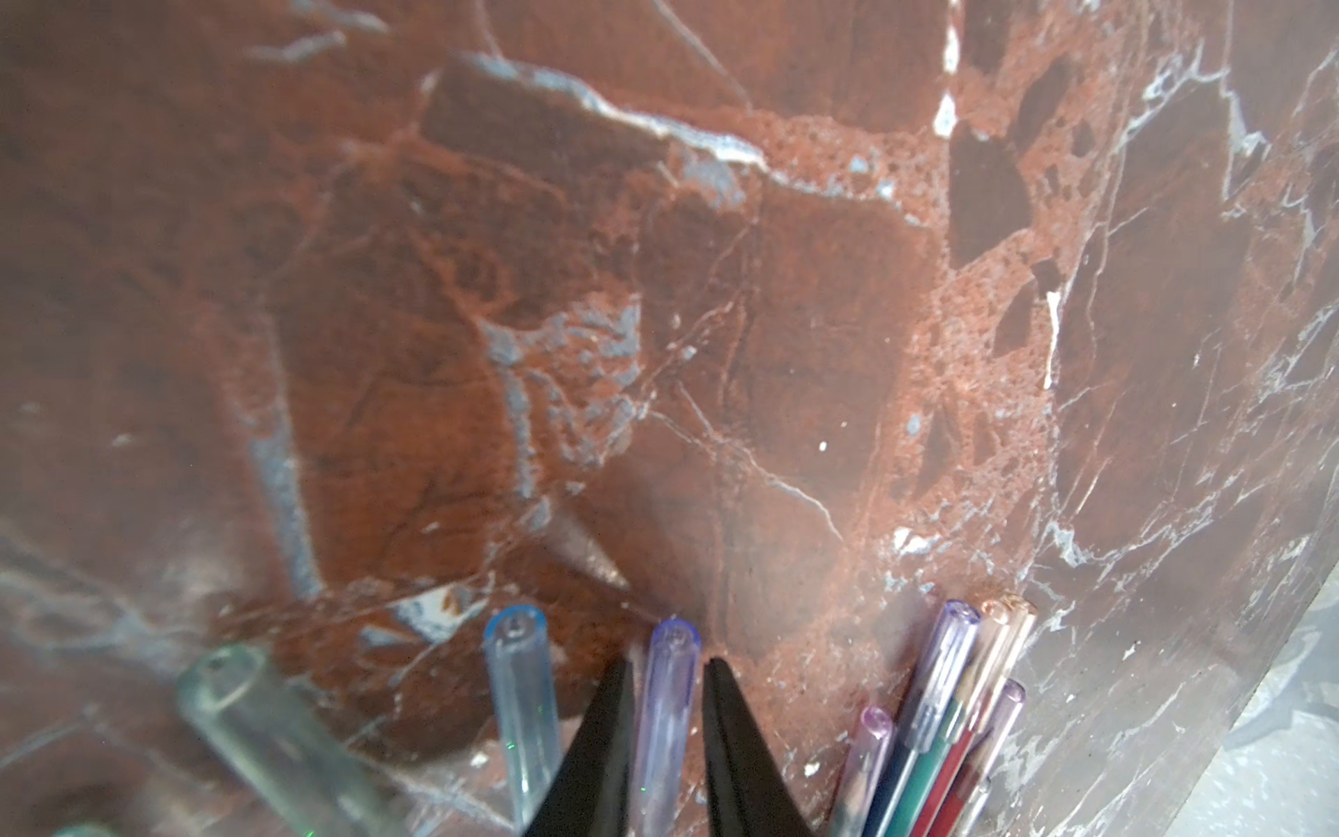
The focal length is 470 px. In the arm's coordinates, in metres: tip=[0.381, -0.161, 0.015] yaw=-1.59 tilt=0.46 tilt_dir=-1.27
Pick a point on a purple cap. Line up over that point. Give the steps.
Purple cap: at (941, 664)
Spot straight below the gripper: (665, 680)
Gap right in the picture ≈ 0.093 m
Gap up in the picture ≈ -0.035 m (as if seen from straight overhead; perspective puts the point's pixel above the landing spot)
Picture right, in the arm's axes = (cos(yaw), sin(yaw)) = (cos(-1.59), sin(-1.59)) = (-0.019, -1.000)
Picture up, in the arm's axes = (-sin(yaw), cos(yaw)) = (1.000, -0.019)
Move = gap right × picture right + gap up × picture up = 0.093 × (-0.019, -1.000) + (-0.035) × (1.000, -0.019) = (-0.037, -0.092) m
Goal = tip + move = (0.381, -0.161) + (-0.037, -0.092) = (0.344, -0.253) m
Distance to move = √((-0.037)² + (-0.092)²) = 0.099 m
Lined up before moving (within 0.02 m)? 0.099 ≥ 0.02, so no
